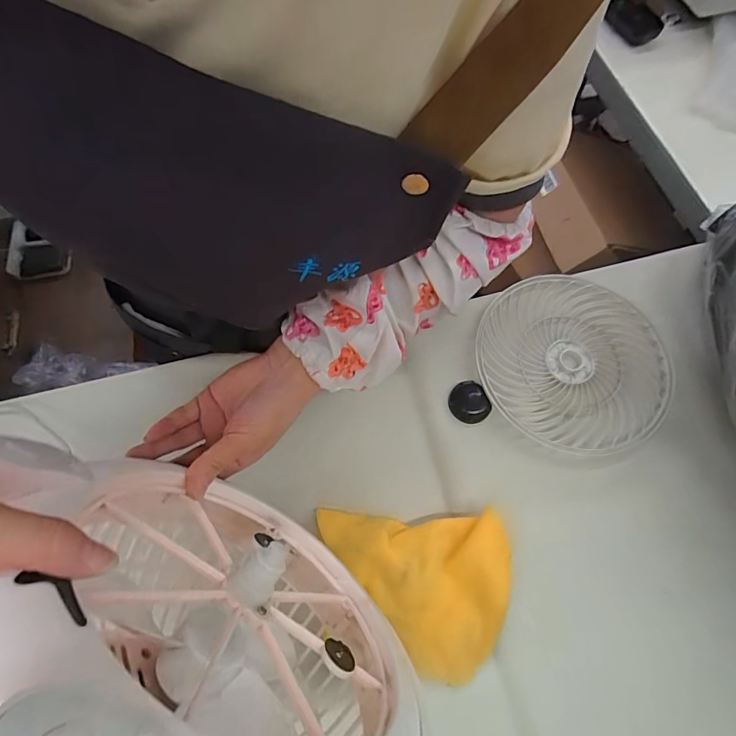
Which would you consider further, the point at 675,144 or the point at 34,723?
the point at 675,144

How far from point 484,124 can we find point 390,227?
59 millimetres

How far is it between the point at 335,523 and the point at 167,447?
0.495 ft

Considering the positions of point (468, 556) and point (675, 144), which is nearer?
point (468, 556)

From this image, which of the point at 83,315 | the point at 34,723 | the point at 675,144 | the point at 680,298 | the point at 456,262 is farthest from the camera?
the point at 83,315

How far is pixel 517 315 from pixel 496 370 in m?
0.07

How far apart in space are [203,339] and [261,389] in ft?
0.40

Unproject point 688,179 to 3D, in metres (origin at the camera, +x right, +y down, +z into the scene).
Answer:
(0.416, -0.245, 0.581)

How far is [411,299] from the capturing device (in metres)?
0.31

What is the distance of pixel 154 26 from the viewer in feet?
0.49

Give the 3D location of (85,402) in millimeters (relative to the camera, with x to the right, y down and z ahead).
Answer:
(-281, 35, 445)

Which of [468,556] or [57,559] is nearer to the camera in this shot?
[57,559]

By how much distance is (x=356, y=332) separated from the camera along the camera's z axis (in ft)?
1.00

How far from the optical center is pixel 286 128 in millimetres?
176

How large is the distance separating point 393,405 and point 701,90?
67.2 cm

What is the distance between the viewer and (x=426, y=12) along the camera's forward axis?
16.4 cm

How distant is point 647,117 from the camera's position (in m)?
0.65

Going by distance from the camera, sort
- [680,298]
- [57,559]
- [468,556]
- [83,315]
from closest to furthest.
[57,559], [468,556], [680,298], [83,315]

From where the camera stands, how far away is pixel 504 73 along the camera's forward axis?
18.4cm

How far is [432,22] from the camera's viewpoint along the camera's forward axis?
0.546ft

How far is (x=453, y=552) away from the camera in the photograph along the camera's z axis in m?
0.37

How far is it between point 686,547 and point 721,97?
25.26 inches

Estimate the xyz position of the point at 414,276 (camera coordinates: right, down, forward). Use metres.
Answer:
(0.031, -0.062, 0.302)
